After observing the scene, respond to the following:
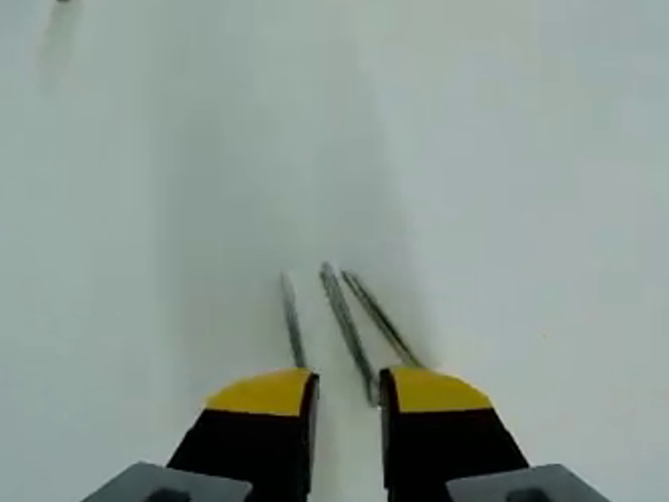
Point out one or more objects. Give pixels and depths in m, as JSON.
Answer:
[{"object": "cotter pins", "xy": [344, 322], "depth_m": 0.141}]

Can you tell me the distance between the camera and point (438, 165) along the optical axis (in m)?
0.153

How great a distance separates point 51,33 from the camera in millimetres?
165

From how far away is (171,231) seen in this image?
146 mm

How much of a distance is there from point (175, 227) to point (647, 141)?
0.210 metres

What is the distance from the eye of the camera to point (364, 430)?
5.29 inches

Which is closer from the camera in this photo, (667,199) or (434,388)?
(434,388)

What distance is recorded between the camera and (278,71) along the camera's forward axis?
16.0 centimetres

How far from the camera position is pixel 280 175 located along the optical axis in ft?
0.496

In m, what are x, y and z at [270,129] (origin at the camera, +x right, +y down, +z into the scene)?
(-0.024, -0.045, 0.154)

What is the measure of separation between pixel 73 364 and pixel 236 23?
157 mm

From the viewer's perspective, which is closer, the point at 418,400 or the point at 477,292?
the point at 418,400

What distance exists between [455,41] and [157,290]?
6.22 inches

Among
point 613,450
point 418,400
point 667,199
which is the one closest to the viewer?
point 418,400

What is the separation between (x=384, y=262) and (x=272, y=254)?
38 mm

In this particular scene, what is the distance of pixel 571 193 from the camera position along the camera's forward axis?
0.152 m

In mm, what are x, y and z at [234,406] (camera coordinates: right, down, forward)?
(-23, 37, 93)

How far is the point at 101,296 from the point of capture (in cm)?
14.1
